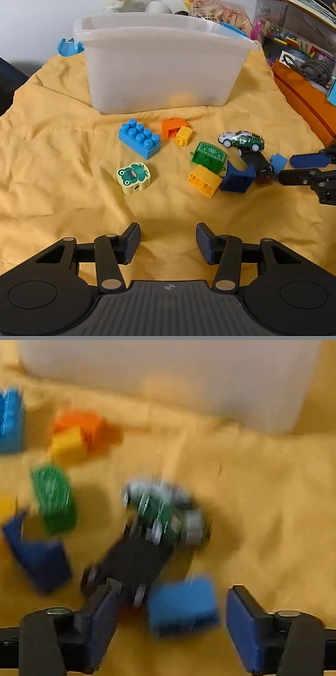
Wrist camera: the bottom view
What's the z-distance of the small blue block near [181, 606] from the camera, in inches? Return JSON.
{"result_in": 7.0}
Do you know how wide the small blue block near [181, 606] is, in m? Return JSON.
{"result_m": 0.031}
